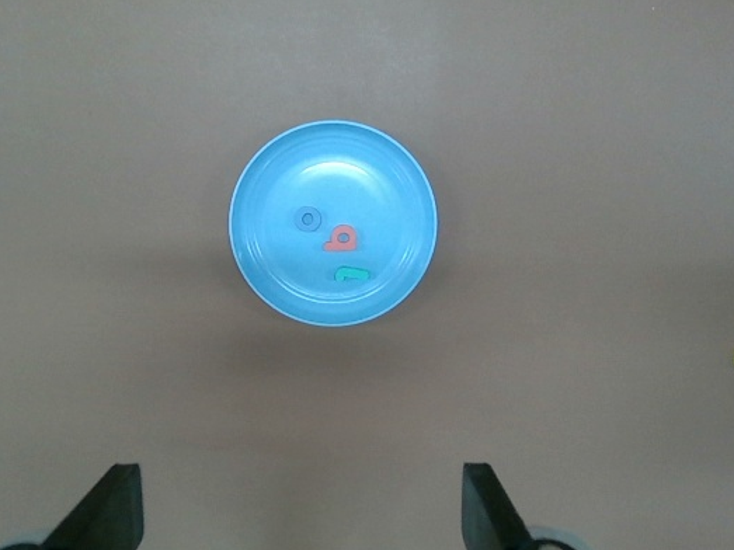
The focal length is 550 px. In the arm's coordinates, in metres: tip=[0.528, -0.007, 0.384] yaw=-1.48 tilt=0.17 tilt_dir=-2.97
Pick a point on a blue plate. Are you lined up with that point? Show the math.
Blue plate: pixel (331, 220)
Where the gripper would land: (322, 233)
Error right in the image: about 0.009 m
Error up in the image: about 0.012 m
Image right, in the arm's axes = (cos(yaw), sin(yaw)) = (cos(-1.48), sin(-1.48)) = (0.091, -0.996)
Image up, in the arm's axes = (-sin(yaw), cos(yaw)) = (0.996, 0.091)
Move = error right * image right + error up * image up = 0.009 * (0.091, -0.996) + 0.012 * (0.996, 0.091) = (0.013, -0.008) m
Target = tip + move = (0.528, -0.007) + (0.013, -0.008) = (0.541, -0.015) m
Distance to move = sqrt(0.013^2 + (-0.008)^2) = 0.015 m
Lined up (within 0.02 m)? 0.015 < 0.02, so yes
